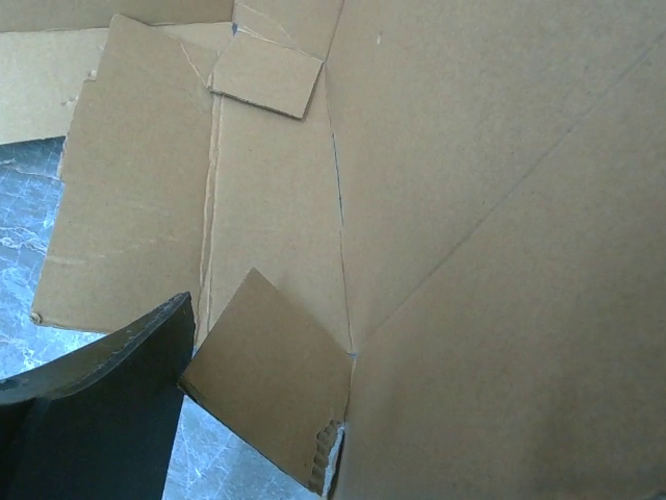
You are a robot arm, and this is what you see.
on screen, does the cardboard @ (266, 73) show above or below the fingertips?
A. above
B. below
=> A. above
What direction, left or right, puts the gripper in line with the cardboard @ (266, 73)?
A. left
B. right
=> A. left
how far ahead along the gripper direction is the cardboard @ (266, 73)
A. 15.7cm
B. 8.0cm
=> A. 15.7cm
